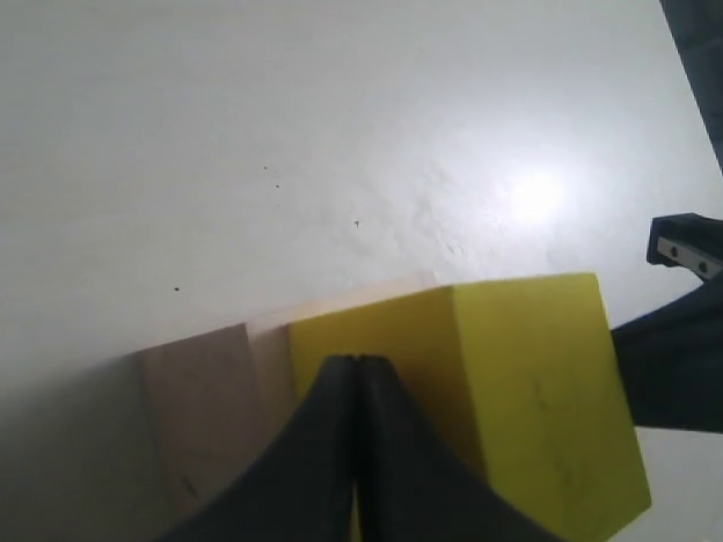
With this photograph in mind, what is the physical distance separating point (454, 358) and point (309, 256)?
0.160m

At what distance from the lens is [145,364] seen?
20.2cm

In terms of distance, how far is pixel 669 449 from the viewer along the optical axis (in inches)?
18.15

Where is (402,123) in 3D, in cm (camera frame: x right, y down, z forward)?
(2.4, -8.5, 32.6)

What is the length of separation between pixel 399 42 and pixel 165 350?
0.238 meters

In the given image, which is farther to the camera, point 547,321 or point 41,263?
point 41,263

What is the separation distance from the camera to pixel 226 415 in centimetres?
16.0

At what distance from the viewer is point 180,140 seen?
230mm

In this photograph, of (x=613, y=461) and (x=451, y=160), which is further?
(x=451, y=160)

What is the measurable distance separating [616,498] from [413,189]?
0.216 m

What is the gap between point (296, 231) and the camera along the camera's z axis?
10.25 inches

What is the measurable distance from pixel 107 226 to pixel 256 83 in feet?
0.329

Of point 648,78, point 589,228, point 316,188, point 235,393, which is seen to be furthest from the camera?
point 648,78

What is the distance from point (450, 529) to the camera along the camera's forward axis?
6.3 centimetres

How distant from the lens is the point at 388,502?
6.9 centimetres

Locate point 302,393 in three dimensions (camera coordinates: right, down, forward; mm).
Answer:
(-15, 31, 148)

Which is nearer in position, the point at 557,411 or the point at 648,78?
the point at 557,411

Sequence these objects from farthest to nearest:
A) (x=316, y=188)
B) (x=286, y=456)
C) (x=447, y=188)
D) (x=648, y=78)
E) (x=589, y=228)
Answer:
(x=648, y=78)
(x=589, y=228)
(x=447, y=188)
(x=316, y=188)
(x=286, y=456)

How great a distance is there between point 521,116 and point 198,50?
25.7 centimetres

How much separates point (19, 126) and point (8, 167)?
0.050 feet

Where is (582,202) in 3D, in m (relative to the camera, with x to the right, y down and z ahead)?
(0.174, -0.055, 0.453)

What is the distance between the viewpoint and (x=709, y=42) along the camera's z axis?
8.150 ft

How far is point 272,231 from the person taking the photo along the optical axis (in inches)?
9.91
